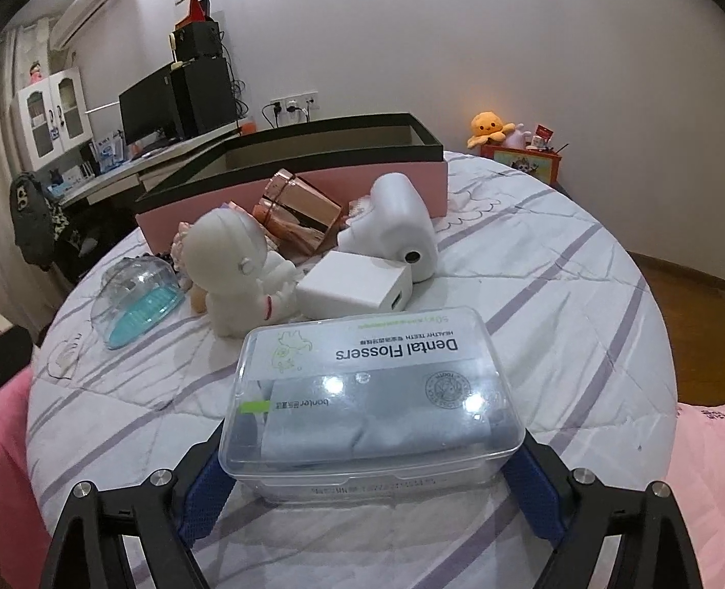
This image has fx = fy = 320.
Q: Please compare the spot at pixel (356, 392) and the spot at pixel (250, 70) and say which is nearer to the camera.
A: the spot at pixel (356, 392)
Q: Depth to the spot at pixel (490, 476), please.
A: ~0.084 meters
Q: Estimate the distance from the camera to the spot at pixel (286, 496).
A: ~0.085 meters
Q: Along the viewing direction, how far away is the spot at pixel (527, 555)?
A: ~0.064 meters
Q: Where along the depth axis is the spot at pixel (223, 565), counting from the camera?
A: ~0.070 meters
